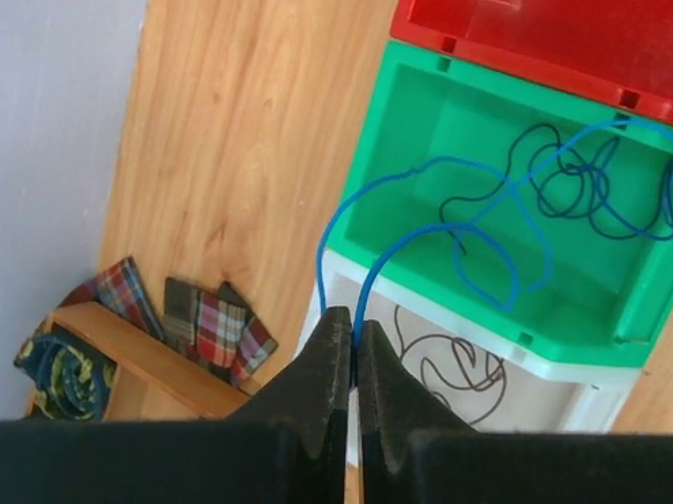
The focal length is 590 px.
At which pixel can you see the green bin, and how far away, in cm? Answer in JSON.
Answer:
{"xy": [662, 260], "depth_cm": 28.2}

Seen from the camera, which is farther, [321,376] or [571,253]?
[571,253]

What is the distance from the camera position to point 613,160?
0.323 metres

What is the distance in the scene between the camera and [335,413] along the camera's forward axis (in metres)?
0.083

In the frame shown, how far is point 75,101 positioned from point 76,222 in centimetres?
11.4

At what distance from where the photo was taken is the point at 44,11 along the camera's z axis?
433mm

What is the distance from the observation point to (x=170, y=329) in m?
0.524

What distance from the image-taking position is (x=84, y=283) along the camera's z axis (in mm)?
582

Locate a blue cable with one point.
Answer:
(411, 239)

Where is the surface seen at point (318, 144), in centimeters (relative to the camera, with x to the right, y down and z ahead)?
(-1.2, -7.8, 42.9)

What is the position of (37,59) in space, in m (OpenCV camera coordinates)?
(-0.224, -0.145, 0.446)

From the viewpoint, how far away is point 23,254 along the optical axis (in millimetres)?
514

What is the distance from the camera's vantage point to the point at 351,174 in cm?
32.7

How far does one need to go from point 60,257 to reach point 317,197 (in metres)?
0.267

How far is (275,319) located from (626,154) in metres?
0.285

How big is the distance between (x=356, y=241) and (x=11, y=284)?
34.6 cm

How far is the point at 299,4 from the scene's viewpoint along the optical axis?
41.9cm

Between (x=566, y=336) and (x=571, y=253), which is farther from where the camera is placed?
(x=571, y=253)

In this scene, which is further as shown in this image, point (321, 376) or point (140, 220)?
point (140, 220)
